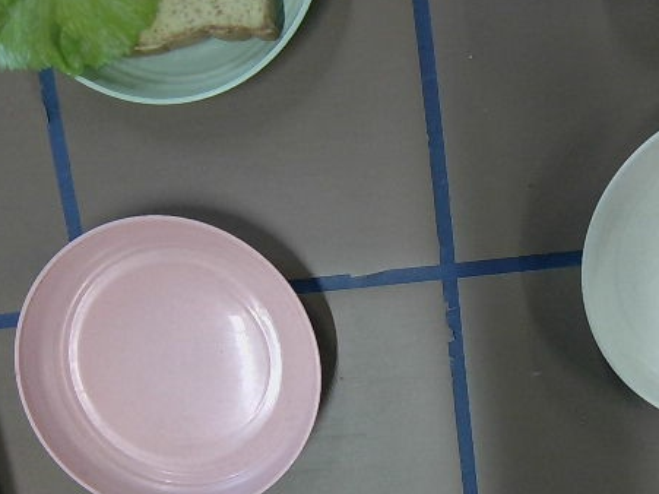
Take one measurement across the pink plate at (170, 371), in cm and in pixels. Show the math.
Physical span ≈ 20.1 cm
Edge pixels: (16, 366), (319, 366)
Span in the image = 319 - 16 = 303 px
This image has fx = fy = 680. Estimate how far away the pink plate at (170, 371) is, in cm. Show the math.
Distance = focal length * physical span / span in the image = 680 * 20.1 / 303 = 45.1 cm
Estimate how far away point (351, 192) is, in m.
0.440
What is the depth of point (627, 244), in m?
0.427
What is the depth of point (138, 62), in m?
0.419
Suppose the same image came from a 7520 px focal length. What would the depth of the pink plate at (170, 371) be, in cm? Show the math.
Distance = focal length * physical span / span in the image = 7520 * 20.1 / 303 = 498.9 cm
